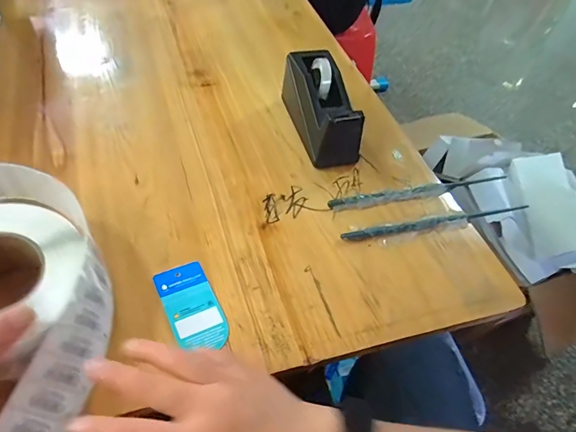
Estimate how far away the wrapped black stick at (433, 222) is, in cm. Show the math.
Edges: (341, 238), (528, 207)
Physical size ≈ 21.0 cm
Apparent size = sqrt((528 - 341)^2 + (238 - 207)^2) = 190 px
Focal length ≈ 390 px
Depth = focal length * physical size / apparent size = 390 * 21.0 / 190 = 43.1 cm
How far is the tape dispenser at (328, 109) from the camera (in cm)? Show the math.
Edges: (297, 51), (351, 165)
Physical size ≈ 15.7 cm
Apparent size = sqrt((351 - 297)^2 + (165 - 51)^2) = 126 px
Depth = focal length * physical size / apparent size = 390 * 15.7 / 126 = 48.6 cm
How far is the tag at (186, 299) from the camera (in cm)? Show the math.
Edges: (181, 265), (214, 349)
Physical size ≈ 8.3 cm
Apparent size = sqrt((214 - 181)^2 + (349 - 265)^2) = 90 px
Depth = focal length * physical size / apparent size = 390 * 8.3 / 90 = 36.0 cm
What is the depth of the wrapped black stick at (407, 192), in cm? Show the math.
Edges: (327, 205), (504, 178)
Physical size ≈ 21.0 cm
Apparent size = sqrt((504 - 327)^2 + (205 - 178)^2) = 179 px
Depth = focal length * physical size / apparent size = 390 * 21.0 / 179 = 45.8 cm
